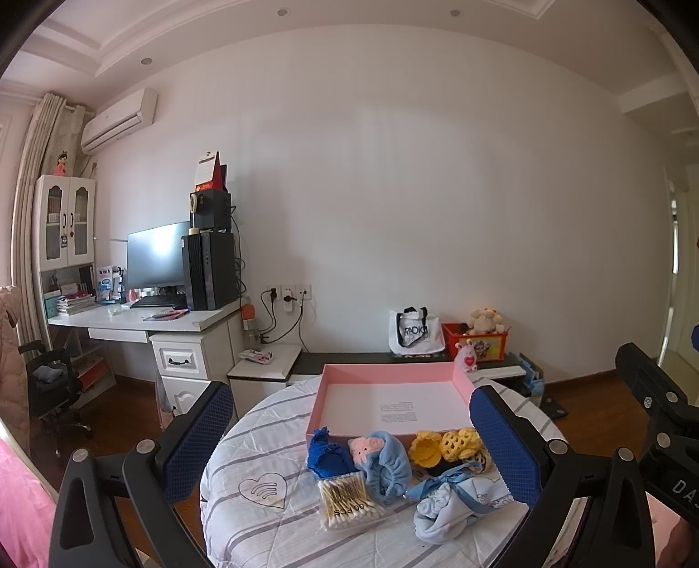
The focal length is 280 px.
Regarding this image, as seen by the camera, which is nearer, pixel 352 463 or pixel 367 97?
pixel 352 463

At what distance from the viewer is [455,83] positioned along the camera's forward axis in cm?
129.3

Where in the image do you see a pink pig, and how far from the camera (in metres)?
(382, 464), 0.248 metres

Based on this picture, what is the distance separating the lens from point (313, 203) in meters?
1.44

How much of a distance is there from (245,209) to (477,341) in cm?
136.1

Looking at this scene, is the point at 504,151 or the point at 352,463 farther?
the point at 504,151

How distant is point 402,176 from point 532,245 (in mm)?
843

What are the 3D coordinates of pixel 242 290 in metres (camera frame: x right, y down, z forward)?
(-0.591, 0.029, 1.510)

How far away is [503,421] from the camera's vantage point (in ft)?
0.24

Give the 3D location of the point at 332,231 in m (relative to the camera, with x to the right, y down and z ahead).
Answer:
(-0.085, -0.271, 1.449)

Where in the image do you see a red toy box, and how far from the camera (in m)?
(479, 339), 1.212 m

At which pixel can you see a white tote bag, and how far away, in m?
(414, 335), 1.297 m

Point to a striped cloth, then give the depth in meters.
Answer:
[269,527], 0.191 meters

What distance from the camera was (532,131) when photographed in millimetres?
1302

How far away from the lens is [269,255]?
147.8 centimetres

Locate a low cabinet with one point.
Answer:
[396, 360]

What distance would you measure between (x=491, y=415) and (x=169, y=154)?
78.47 inches

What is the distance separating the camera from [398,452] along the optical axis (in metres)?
0.25

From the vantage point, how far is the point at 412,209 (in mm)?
1417

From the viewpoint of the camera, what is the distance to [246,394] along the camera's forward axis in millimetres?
1221

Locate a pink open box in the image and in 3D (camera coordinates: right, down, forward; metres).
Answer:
(391, 403), at (0.069, 0.194, 0.435)

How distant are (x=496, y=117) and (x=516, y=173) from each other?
1.181ft
